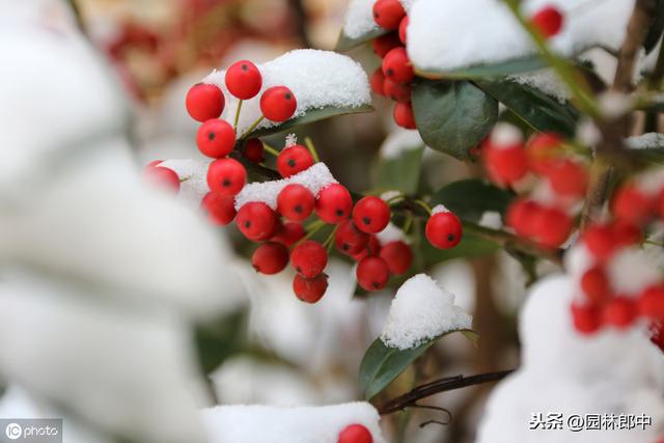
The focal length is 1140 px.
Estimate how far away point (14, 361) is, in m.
0.163
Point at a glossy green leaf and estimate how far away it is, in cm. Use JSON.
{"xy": [311, 118], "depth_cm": 23.3}
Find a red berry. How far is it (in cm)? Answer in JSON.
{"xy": [257, 221], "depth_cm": 22.3}
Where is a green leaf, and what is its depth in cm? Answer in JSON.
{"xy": [488, 70], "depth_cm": 20.4}
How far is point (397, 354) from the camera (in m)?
0.237
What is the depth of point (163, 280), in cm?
15.9
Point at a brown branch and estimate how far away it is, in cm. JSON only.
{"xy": [437, 389], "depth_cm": 23.4}
